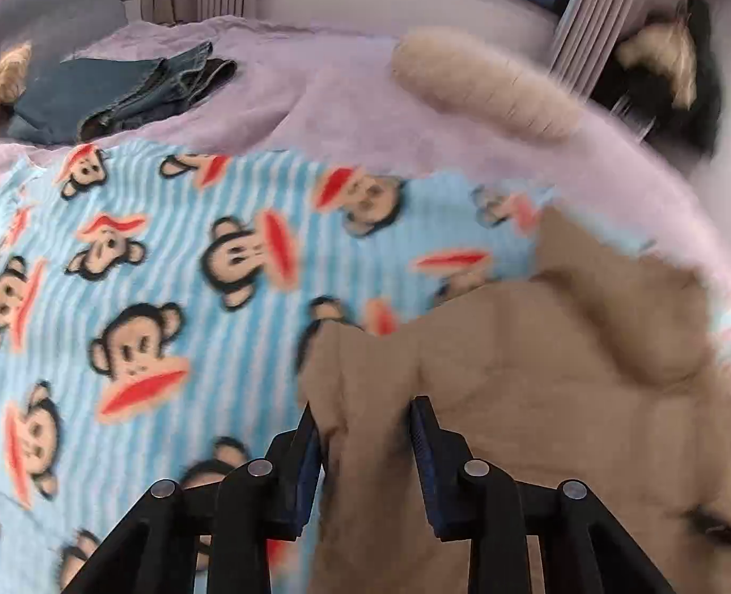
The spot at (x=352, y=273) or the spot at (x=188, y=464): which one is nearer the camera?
the spot at (x=188, y=464)
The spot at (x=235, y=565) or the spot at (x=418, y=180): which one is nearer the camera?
the spot at (x=235, y=565)
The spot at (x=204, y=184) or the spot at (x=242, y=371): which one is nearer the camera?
the spot at (x=242, y=371)
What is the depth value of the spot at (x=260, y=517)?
about 59mm
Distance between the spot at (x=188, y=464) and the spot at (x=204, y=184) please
about 209mm
